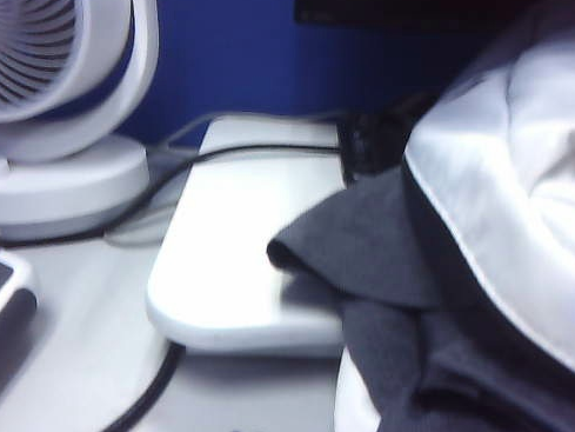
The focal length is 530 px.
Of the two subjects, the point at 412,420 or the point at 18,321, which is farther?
the point at 18,321

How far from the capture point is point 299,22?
0.581 m

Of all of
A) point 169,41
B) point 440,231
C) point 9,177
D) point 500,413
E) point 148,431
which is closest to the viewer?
point 500,413

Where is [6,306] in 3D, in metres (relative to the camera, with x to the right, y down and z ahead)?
(-0.173, 0.056, 0.334)

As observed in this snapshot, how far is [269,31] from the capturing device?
710mm

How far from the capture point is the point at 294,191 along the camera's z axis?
0.502 meters

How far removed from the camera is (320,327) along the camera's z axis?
318 millimetres

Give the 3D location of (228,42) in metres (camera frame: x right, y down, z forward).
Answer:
(-0.079, -0.232, 0.725)

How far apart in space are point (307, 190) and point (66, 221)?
0.236 meters

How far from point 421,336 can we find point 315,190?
0.262 metres

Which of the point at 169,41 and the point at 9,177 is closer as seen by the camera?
the point at 9,177

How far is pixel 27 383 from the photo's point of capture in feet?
1.109

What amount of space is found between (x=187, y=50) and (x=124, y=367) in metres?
0.504

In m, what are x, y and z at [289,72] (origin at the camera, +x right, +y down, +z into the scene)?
(0.003, -0.195, 0.730)

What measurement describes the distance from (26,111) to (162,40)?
0.309 metres

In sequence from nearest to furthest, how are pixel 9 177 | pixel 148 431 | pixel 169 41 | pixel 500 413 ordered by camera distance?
pixel 500 413 < pixel 148 431 < pixel 9 177 < pixel 169 41

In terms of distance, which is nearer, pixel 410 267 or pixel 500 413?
pixel 500 413

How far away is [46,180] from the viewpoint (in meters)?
0.519

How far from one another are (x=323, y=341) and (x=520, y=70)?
0.197 m

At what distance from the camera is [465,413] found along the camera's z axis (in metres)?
0.193

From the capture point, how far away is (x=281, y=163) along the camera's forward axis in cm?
57.0

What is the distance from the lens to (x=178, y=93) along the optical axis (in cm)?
76.5

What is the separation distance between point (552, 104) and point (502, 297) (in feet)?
0.367
